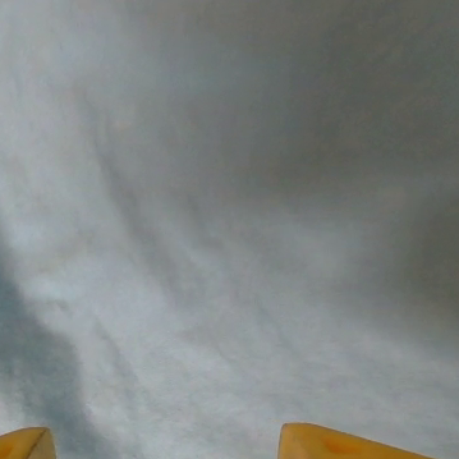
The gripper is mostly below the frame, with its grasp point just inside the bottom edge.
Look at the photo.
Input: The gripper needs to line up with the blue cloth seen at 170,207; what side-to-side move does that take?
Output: Right: 0.002 m
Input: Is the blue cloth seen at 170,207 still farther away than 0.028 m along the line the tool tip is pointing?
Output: Yes
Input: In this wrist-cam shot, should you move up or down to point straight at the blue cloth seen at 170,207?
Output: Up
